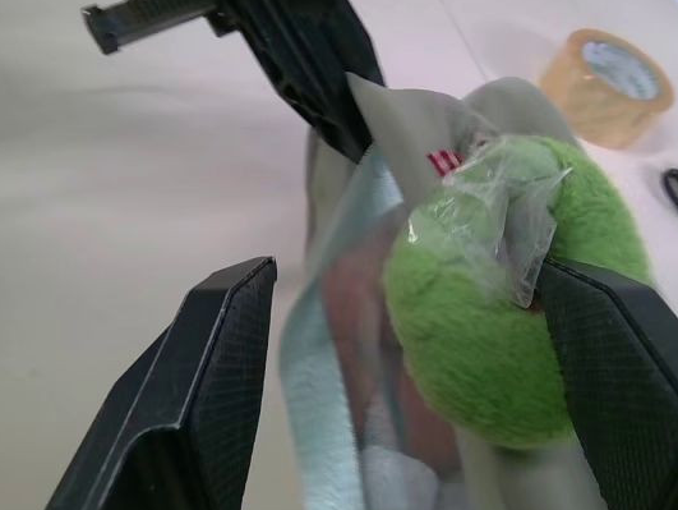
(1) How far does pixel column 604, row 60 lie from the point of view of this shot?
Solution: 41.0 centimeters
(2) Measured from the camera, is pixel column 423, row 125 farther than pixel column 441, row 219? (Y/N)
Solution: Y
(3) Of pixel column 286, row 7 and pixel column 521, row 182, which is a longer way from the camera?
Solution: pixel column 286, row 7
